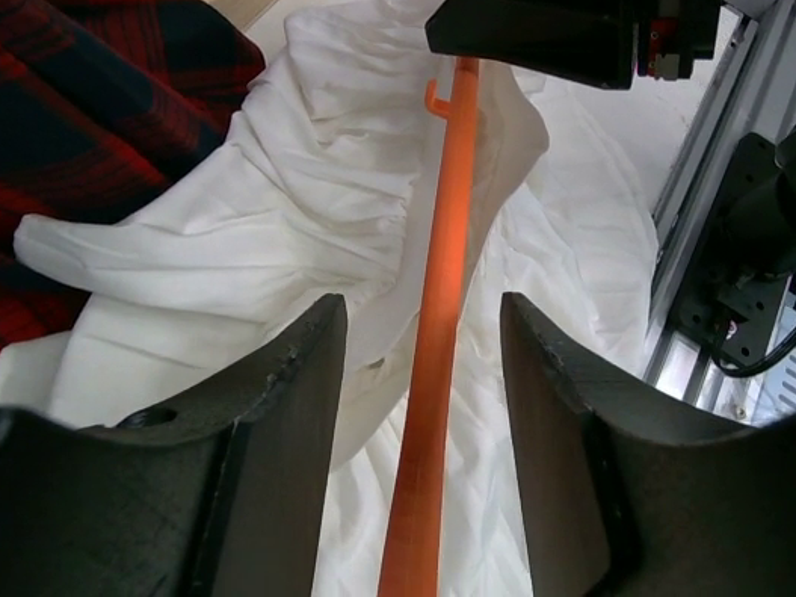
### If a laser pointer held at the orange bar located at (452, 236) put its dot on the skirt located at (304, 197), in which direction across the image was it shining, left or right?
left

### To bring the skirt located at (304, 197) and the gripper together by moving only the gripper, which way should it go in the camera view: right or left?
left

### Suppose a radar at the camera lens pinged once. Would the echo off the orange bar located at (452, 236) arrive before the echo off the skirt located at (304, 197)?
yes

